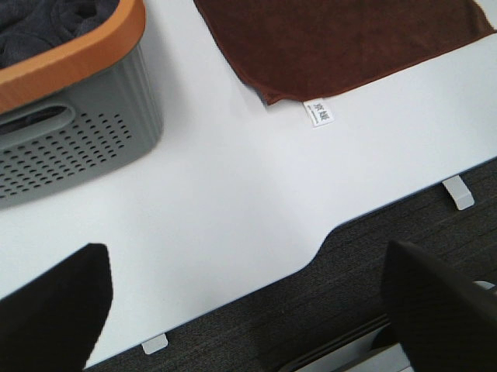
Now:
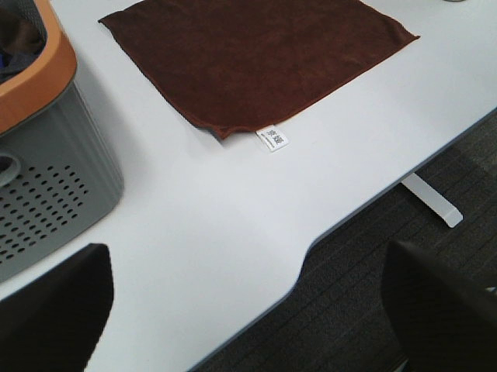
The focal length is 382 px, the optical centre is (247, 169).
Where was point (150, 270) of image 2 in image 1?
[175, 219]
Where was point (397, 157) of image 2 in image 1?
[437, 162]
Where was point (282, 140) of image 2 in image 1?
[327, 117]
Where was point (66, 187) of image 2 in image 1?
[112, 132]
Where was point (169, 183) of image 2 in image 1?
[206, 137]
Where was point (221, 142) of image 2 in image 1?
[266, 106]
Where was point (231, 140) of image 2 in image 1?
[276, 106]
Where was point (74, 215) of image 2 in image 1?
[113, 155]
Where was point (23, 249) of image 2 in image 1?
[62, 177]
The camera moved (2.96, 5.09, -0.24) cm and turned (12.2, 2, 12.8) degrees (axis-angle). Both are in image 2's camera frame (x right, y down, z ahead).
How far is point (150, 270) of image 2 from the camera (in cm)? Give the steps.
In image 1: (175, 219)
Lens distortion: small
Corrected for the turn = (175, 219) rotated by (-12.2, -2, -12.8) degrees = (180, 323)
Parallax in y = 323 - 270 = 53 px
Pixels from centre = 323 - 169 = 154 px
Depth = (focal length * move down - pixels from centre * move ahead) / parallax = (382 * 5.09 - 154 * (-0.24)) / 53 = (1944.38 - (-36.96)) / 53 = 1981.34 / 53 = 37.4 cm
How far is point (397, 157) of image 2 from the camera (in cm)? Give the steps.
In image 1: (437, 162)
Lens distortion: small
Corrected for the turn = (437, 162) rotated by (-12.2, -2, -12.8) degrees = (425, 202)
Parallax in y = 202 - 157 = 45 px
Pixels from centre = 202 - 169 = 33 px
Depth = (focal length * move down - pixels from centre * move ahead) / parallax = (382 * 5.09 - 33 * (-0.24)) / 45 = (1944.38 - (-7.92)) / 45 = 1952.3 / 45 = 43.4 cm
